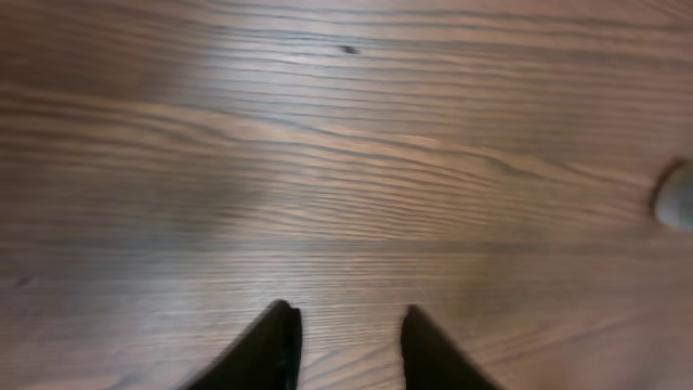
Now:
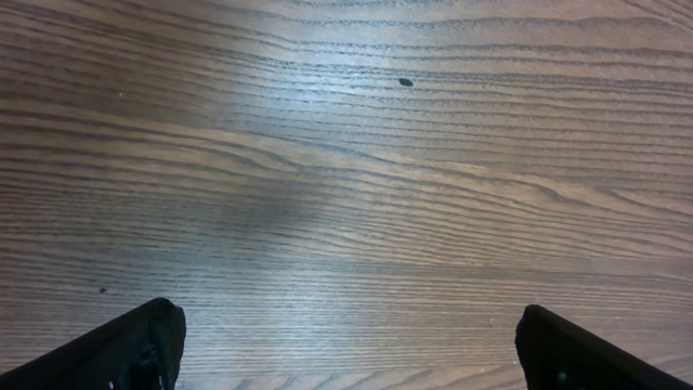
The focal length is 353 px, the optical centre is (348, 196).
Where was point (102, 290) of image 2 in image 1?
[23, 281]
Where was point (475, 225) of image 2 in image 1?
[429, 200]
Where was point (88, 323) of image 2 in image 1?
[8, 318]
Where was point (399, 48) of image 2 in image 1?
[342, 13]
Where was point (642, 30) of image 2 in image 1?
[589, 0]
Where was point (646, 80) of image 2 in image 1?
[594, 51]
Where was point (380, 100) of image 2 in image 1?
[324, 69]
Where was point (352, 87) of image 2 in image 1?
[293, 54]
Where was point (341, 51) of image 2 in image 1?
[279, 15]
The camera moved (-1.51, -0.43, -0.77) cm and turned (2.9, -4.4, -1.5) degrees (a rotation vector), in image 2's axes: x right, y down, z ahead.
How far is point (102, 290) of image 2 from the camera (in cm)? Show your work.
Same point in image 1: (23, 281)
Lens distortion: small
With the camera's turn undone = (23, 281) rotated by (-2.9, 4.4, 1.5) degrees = (64, 286)
Parallax in x = 64 - 102 = -38 px
Pixels from centre = 64 - 348 = -284 px
Depth = (focal length × move right - pixels from centre × move ahead) / parallax = (353 × (-1.51) - (-284) × (-0.77)) / (-38) = (-533.03 - 218.68) / (-38) = -751.71 / (-38) = 19.8 cm
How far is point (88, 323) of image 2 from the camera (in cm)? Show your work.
Same point in image 1: (8, 318)
Lens distortion: small
With the camera's turn undone = (8, 318) rotated by (-2.9, 4.4, 1.5) degrees = (48, 321)
Parallax in x = 48 - 88 = -40 px
Pixels from centre = 48 - 348 = -300 px
Depth = (focal length × move right - pixels from centre × move ahead) / parallax = (353 × (-1.51) - (-300) × (-0.77)) / (-40) = (-533.03 - 231) / (-40) = -764.03 / (-40) = 19.1 cm
